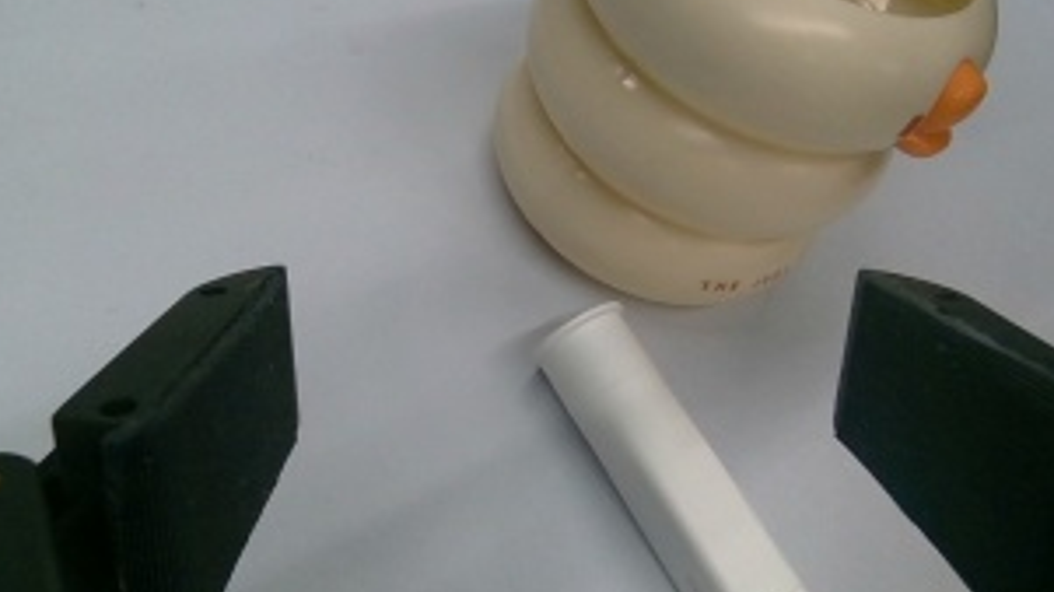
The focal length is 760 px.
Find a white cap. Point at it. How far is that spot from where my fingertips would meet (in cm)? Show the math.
Where the fingertips would meet: pixel (587, 352), depth ≈ 11.2 cm
White cap: pixel (677, 495), depth ≈ 16.6 cm
Forward = object depth − fingertip depth = 16.6 − 11.2 = 5.4 cm
Right of the fingertips ≈ 2.5 cm
Down from the fingertips ≈ 3.5 cm
Total distance = √(forward² + right² + down²) = √(5.4² + 2.5² + 3.5²) = 6.9 cm
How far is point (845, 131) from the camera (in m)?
0.15
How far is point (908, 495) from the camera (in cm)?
9.4
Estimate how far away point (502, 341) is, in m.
0.20
